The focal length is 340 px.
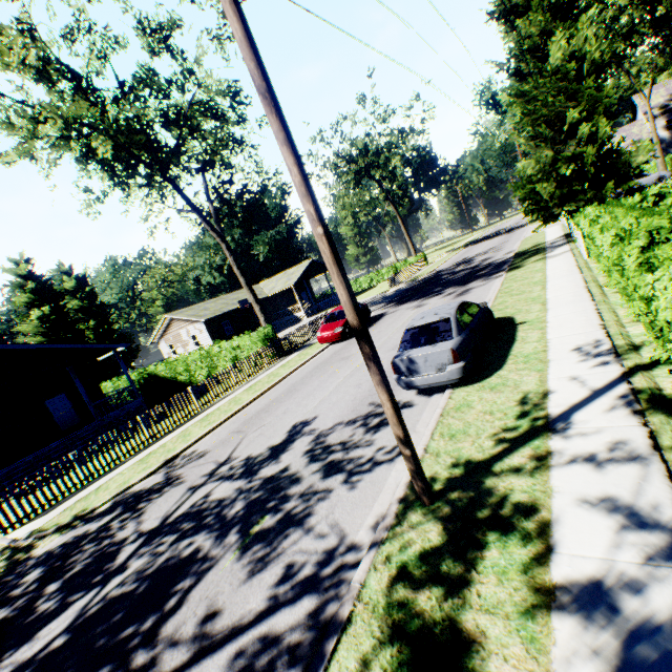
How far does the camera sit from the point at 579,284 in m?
11.7

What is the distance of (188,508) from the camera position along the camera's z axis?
7.54 meters

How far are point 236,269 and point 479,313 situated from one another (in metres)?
17.2

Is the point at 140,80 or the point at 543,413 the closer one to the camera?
the point at 543,413

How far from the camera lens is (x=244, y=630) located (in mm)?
4121

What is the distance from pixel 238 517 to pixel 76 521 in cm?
628

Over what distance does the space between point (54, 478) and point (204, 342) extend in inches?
1027

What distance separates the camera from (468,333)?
8203 mm

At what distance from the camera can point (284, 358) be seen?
20625 mm

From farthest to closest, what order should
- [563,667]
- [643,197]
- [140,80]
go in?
[140,80], [643,197], [563,667]

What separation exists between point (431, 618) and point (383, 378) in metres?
2.50

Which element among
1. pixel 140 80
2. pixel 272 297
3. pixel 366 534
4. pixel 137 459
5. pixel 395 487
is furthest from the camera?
pixel 272 297

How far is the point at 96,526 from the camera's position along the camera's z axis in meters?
8.51

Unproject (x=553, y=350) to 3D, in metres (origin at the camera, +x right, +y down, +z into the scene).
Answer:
(5.02, 0.33, 7.74)

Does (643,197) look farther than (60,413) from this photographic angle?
No

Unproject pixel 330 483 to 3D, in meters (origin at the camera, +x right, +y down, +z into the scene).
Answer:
(-0.11, 2.79, 6.36)

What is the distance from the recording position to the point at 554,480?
14.1 ft

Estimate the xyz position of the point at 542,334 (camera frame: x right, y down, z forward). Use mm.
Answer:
(5421, -41, 8828)

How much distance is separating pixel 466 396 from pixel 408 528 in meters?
3.58

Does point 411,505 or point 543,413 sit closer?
point 411,505

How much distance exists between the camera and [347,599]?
3861mm

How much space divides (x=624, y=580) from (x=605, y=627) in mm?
495

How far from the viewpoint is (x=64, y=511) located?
33.3ft
